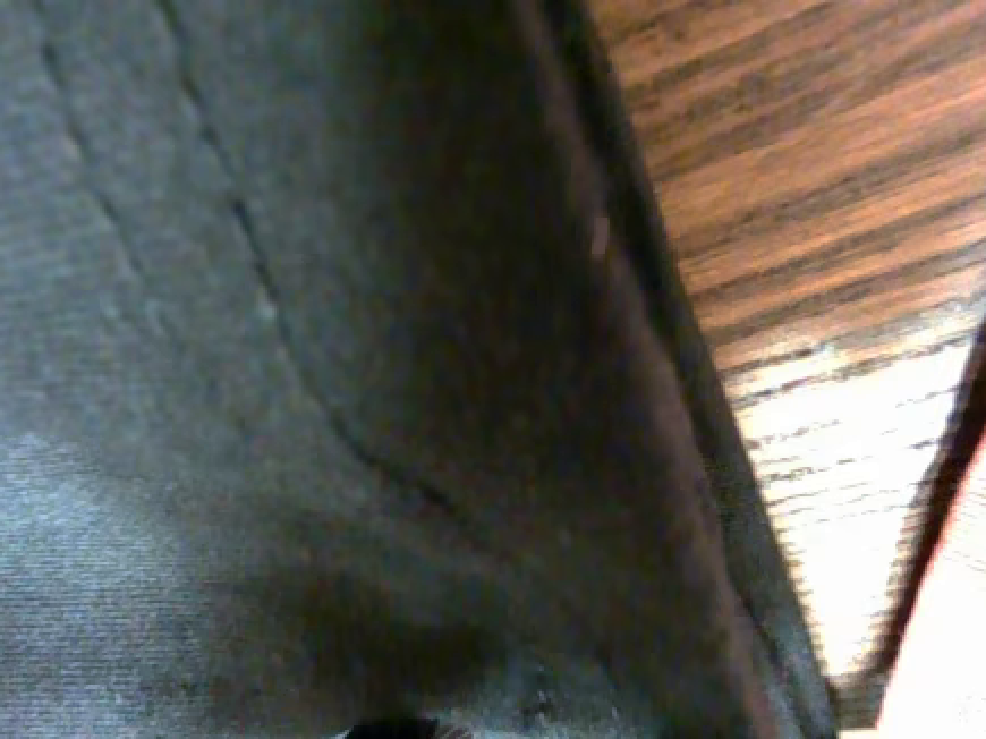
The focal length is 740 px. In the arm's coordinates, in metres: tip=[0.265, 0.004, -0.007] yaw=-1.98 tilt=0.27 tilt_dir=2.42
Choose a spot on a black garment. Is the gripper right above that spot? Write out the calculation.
Black garment: pixel (279, 474)
Spot straight below the gripper: (526, 675)
Error right in the image ≈ -0.025 m
Error up in the image ≈ 0.033 m
Image right, in the arm's axes = (cos(yaw), sin(yaw)) = (cos(-1.98), sin(-1.98)) = (-0.398, -0.917)
Image up, in the arm's axes = (-sin(yaw), cos(yaw)) = (0.917, -0.398)
Move = error right * image right + error up * image up = -0.025 * (-0.398, -0.917) + 0.033 * (0.917, -0.398) = (0.040, 0.010) m
Target = tip + move = (0.265, 0.004) + (0.040, 0.010) = (0.305, 0.014) m
Distance to move = sqrt(0.040^2 + 0.010^2) = 0.041 m
Lined up (within 0.02 m)? 0.041 >= 0.02, so no
